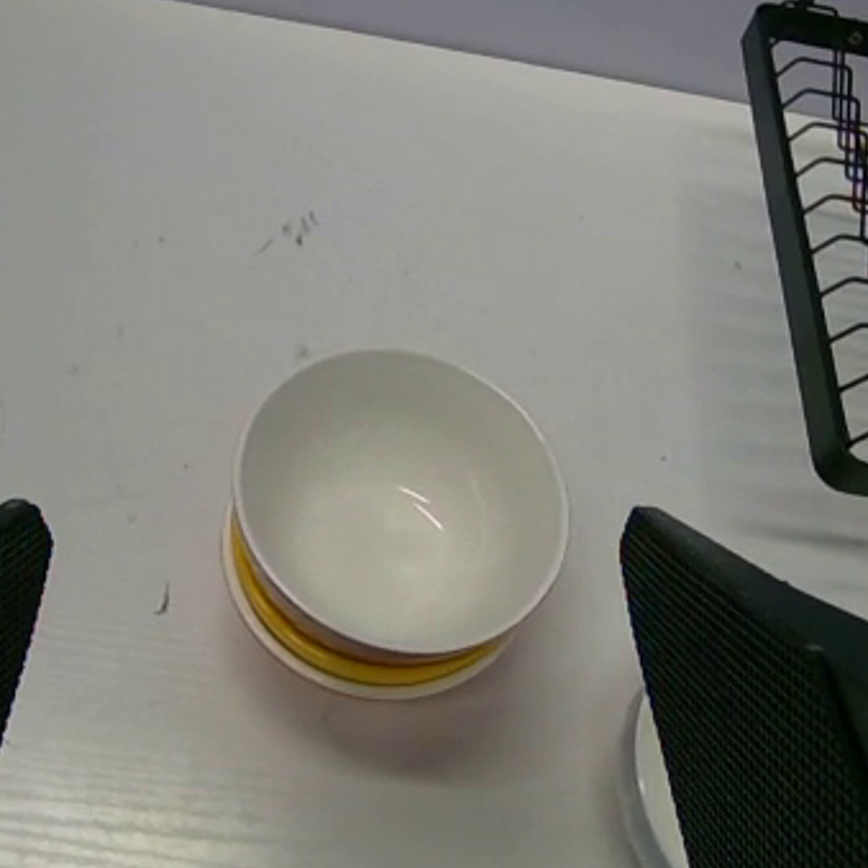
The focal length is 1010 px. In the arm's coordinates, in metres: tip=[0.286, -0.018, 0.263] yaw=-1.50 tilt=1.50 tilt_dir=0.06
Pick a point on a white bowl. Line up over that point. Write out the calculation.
White bowl: at (400, 490)
Spot straight below the gripper: (247, 863)
Offset right in the picture ≈ 0.046 m
Offset up in the picture ≈ 0.124 m
Picture right, in the arm's axes = (cos(yaw), sin(yaw)) = (cos(-1.50), sin(-1.50)) = (0.071, -0.997)
Picture up, in the arm's axes = (-sin(yaw), cos(yaw)) = (0.997, 0.071)
Move = offset right × picture right + offset up × picture up = 0.046 × (0.071, -0.997) + 0.124 × (0.997, 0.071) = (0.127, -0.037) m
Target = tip + move = (0.286, -0.018) + (0.127, -0.037) = (0.413, -0.055) m
Length of the move = √(0.127² + (-0.037)²) = 0.132 m
Already lined up (within 0.02 m)? 0.132 ≥ 0.02, so no
